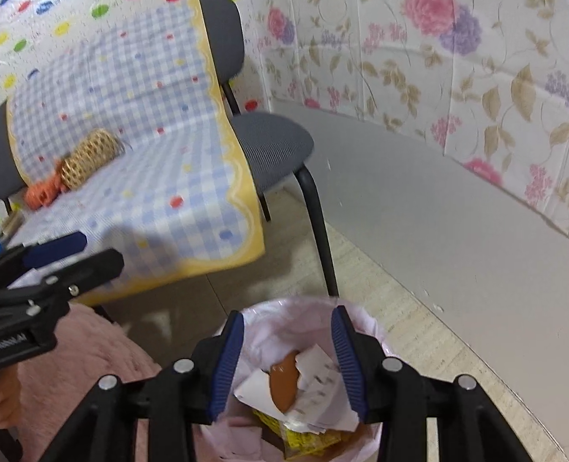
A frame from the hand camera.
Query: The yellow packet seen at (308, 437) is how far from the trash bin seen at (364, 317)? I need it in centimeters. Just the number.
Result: 18.7
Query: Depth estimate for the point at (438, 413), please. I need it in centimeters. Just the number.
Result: 5.6
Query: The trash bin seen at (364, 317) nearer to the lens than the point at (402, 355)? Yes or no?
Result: yes
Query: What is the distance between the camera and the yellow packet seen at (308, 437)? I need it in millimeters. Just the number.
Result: 267
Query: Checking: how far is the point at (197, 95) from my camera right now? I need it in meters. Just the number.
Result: 0.522
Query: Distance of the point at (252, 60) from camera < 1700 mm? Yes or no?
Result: yes
